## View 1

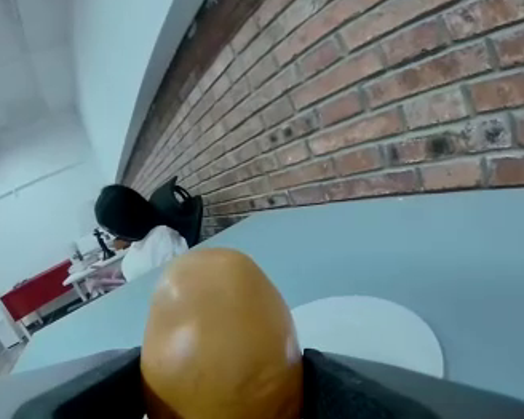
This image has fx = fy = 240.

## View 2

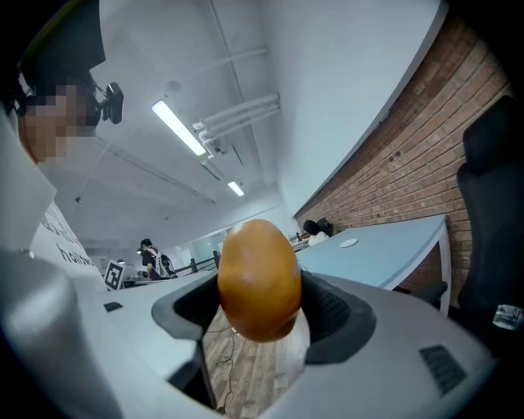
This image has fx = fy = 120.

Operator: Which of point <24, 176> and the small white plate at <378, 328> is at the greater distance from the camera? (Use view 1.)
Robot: point <24, 176>
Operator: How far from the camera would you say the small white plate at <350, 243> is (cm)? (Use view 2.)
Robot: 85.7
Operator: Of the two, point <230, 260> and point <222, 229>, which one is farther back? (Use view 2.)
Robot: point <222, 229>
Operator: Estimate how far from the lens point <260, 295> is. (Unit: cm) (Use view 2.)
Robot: 7.7
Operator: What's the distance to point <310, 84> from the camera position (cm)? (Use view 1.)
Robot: 53.8
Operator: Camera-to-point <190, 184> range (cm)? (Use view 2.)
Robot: 349.8
